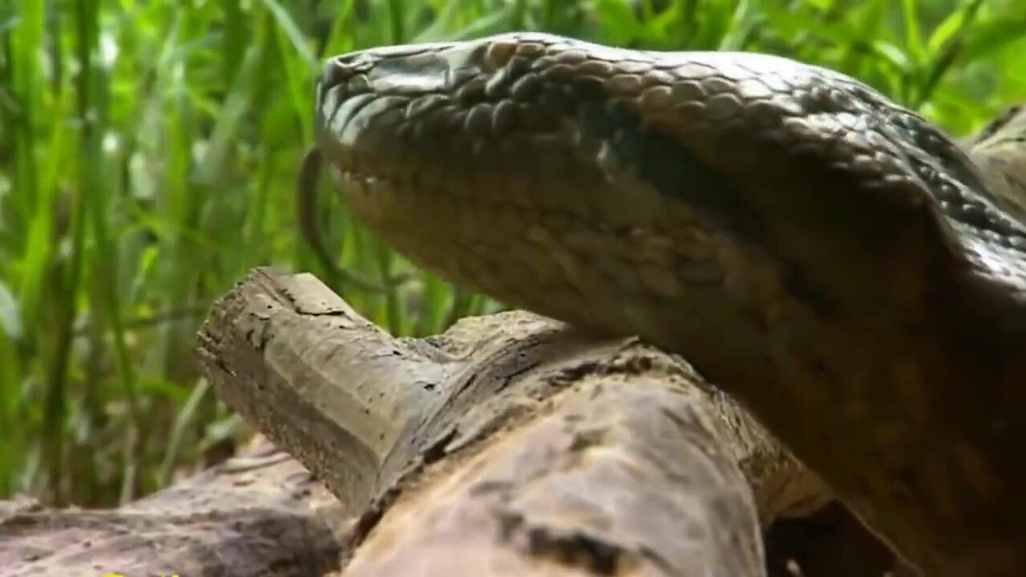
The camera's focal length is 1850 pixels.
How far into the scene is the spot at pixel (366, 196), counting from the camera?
54.2 centimetres
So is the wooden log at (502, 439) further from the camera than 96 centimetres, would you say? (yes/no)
No
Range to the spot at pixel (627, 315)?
50.2 centimetres
